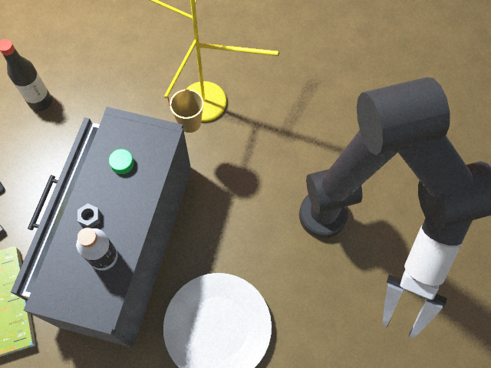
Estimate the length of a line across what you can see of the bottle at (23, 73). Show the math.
Actual size ≈ 5.7 cm
Edge pixels: (13, 81), (34, 67)
Size in pixels = √((34 − 13)² + (81 − 67)²) = 25 px
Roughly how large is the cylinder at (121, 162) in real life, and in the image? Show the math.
Actual size ≈ 5.1 cm
Edge pixels: (115, 150), (127, 173)
Size in pixels = √((127 − 115)² + (173 − 150)²) = 26 px
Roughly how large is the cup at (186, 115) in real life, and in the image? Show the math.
Actual size ≈ 9.1 cm
Edge pixels: (186, 89), (186, 132)
Size in pixels = 132 − 89 = 43 px
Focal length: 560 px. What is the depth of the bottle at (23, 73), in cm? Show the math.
Distance from the camera = focal length × actual size ÷ size in pixels = 560 × 5.7 ÷ 25 = 127.7 cm
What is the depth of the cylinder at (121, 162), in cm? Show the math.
Distance from the camera = focal length × actual size ÷ size in pixels = 560 × 5.1 ÷ 26 = 109.8 cm
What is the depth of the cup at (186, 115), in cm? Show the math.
Distance from the camera = focal length × actual size ÷ size in pixels = 560 × 9.1 ÷ 43 = 118.5 cm
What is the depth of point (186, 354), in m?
1.164
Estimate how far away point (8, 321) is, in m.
1.171
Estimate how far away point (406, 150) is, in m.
0.733
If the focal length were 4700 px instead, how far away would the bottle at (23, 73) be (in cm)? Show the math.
Distance from the camera = focal length × actual size ÷ size in pixels = 4700 × 5.7 ÷ 25 = 1071.6 cm
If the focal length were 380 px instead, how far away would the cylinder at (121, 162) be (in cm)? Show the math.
Distance from the camera = focal length × actual size ÷ size in pixels = 380 × 5.1 ÷ 26 = 74.5 cm
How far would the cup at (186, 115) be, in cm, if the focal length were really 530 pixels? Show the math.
Distance from the camera = focal length × actual size ÷ size in pixels = 530 × 9.1 ÷ 43 = 112.2 cm
